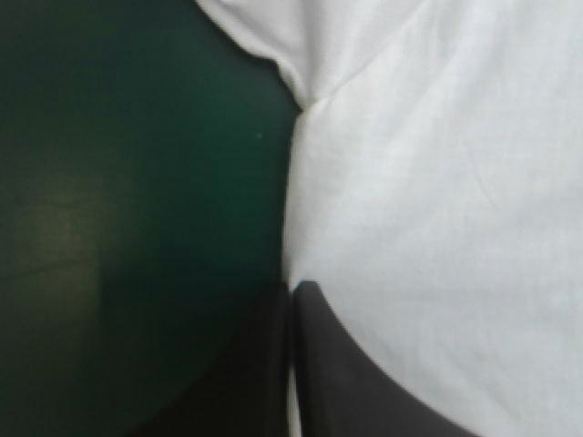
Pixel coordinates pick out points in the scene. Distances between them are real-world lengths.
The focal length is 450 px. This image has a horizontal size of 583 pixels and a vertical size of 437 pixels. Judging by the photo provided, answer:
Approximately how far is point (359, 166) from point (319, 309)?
4.0cm

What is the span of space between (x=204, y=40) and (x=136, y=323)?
75 mm

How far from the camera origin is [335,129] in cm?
11.5

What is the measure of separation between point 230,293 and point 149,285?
2.1 centimetres

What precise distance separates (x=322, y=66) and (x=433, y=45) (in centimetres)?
3.0

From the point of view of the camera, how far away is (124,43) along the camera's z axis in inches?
4.28

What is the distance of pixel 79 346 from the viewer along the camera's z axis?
121mm

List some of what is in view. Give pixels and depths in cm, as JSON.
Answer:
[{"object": "T-shirt", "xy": [437, 209], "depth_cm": 12.3}]

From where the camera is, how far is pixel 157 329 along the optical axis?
12.1 centimetres

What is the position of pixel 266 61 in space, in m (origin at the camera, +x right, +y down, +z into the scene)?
(-0.005, -0.034, 0.112)

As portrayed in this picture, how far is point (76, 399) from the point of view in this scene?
123 mm

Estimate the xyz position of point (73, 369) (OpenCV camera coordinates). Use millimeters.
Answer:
(-57, 46, 122)

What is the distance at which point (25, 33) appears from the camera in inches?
4.22

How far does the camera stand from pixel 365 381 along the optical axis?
0.239ft

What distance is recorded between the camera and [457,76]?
12.0cm
